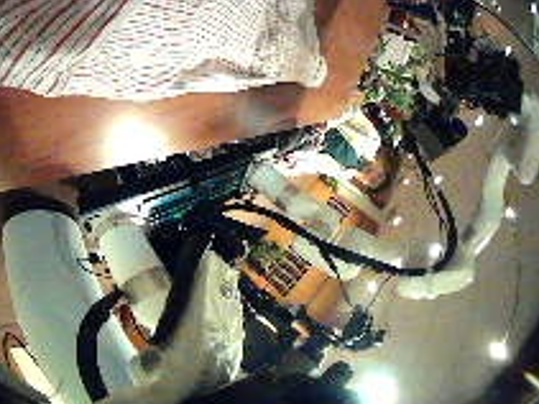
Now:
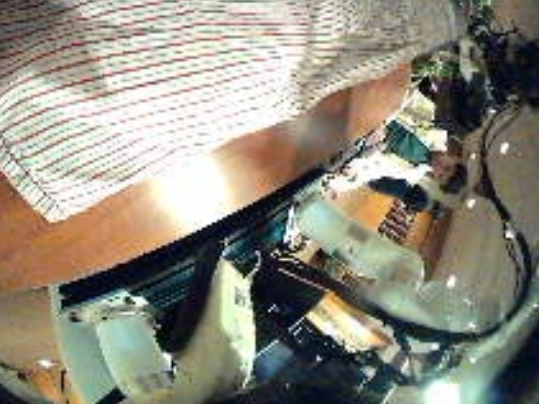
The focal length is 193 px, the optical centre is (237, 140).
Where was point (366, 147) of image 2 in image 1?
[308, 142]
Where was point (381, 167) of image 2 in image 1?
[318, 163]
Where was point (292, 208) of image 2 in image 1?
[250, 165]
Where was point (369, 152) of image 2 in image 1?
[309, 147]
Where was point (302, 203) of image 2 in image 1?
[257, 163]
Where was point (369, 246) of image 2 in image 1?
[300, 197]
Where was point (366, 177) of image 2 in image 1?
[303, 168]
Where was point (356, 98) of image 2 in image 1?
[306, 98]
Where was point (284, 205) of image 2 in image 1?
[247, 160]
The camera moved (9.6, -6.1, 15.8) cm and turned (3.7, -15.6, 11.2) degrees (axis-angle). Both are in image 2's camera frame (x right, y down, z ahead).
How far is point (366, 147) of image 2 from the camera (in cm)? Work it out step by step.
Same point in image 1: (308, 142)
Lens distortion: too large to triangulate
Depth ≈ 88.6 cm
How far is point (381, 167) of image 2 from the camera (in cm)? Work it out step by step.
Same point in image 1: (318, 163)
Lens distortion: too large to triangulate
Depth ≈ 98.0 cm
